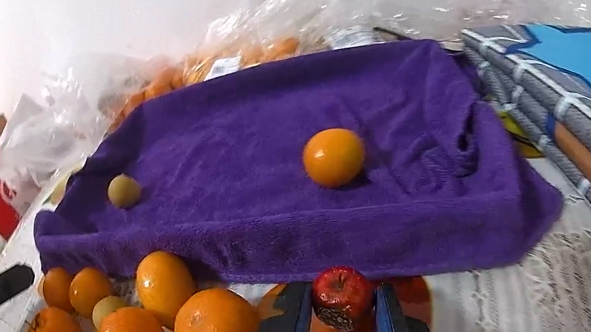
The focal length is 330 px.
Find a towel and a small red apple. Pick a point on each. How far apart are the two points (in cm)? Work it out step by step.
Towel: at (449, 187), depth ≈ 17.0 cm
Small red apple: at (341, 289), depth ≈ 11.5 cm
Difference across the image ≈ 7.1 cm
Depth difference = 17.0 - 11.5 = 5.5 cm
Straight-line distance = √(difference across the image² + depth difference²) = √(7.1² + 5.5²) = 9.0 cm
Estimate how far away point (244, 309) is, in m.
0.128
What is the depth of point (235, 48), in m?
0.352
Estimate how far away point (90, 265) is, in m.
0.172
